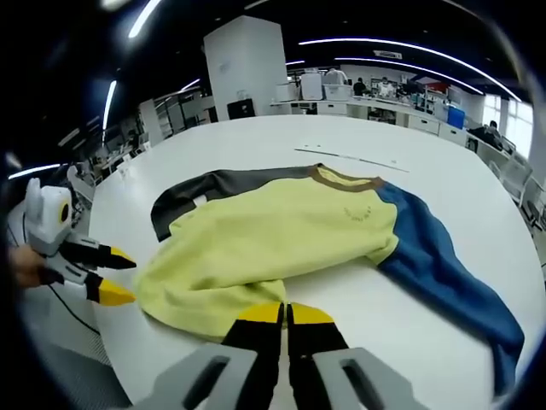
camera to the surface at (187,125) distance pls
1) 476.7 centimeters
2) 320.4 centimeters
3) 1055.4 centimeters
4) 709.3 centimeters
1) 476.7 centimeters
camera to the surface at (318,198) distance pls
1) 17.4 centimeters
2) 26.1 centimeters
2) 26.1 centimeters
camera to the white pillar seen at (248,73) distance pls
1) 388.0 centimeters
2) 747.9 centimeters
3) 1441.5 centimeters
4) 201.3 centimeters
4) 201.3 centimeters
camera to the surface at (355,166) distance pls
1) 35.3 centimeters
2) 18.2 centimeters
1) 35.3 centimeters
camera to the surface at (269,138) distance pls
1) 13.1 centimeters
2) 27.7 centimeters
3) 58.3 centimeters
4) 123.0 centimeters
3) 58.3 centimeters
camera to the surface at (421,293) distance pls
1) 13.0 centimeters
2) 2.3 centimeters
3) 4.1 centimeters
4) 7.3 centimeters
1) 13.0 centimeters
